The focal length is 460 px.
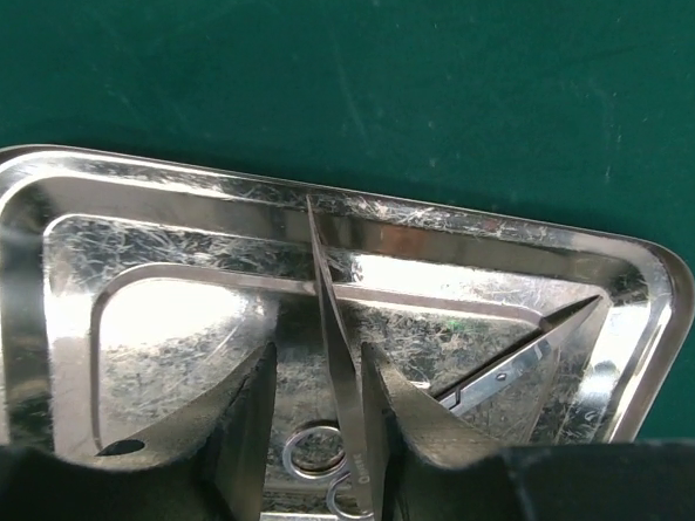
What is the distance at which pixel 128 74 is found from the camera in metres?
0.125

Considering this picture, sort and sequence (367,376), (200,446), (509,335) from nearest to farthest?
1. (200,446)
2. (367,376)
3. (509,335)

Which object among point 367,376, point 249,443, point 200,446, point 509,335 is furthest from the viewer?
point 509,335

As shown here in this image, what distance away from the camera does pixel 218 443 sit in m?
0.072

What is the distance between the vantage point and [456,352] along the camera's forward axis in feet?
0.557

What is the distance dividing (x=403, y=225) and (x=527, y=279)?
0.168 feet

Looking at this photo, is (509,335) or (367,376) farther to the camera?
(509,335)

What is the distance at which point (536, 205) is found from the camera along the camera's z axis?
154 millimetres

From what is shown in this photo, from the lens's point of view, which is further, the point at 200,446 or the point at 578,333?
the point at 578,333

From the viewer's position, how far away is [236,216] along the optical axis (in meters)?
0.142

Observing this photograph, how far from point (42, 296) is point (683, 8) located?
21.5 centimetres

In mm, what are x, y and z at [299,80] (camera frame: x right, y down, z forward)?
(-14, -51, 131)

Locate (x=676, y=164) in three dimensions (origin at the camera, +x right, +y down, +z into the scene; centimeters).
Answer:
(11.1, -3.2, 15.4)

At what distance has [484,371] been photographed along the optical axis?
0.173 meters

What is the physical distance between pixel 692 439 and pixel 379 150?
19.4 cm

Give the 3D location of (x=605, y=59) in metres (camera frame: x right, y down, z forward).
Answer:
(0.078, -0.061, 0.139)

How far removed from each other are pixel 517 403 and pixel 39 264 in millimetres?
178

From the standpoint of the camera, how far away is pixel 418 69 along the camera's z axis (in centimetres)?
13.4

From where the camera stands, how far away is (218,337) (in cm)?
15.6

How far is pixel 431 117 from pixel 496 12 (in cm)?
3.3

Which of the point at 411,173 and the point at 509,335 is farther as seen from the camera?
the point at 509,335

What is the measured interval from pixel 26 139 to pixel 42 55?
0.077ft

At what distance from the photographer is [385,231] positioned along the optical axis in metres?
0.150
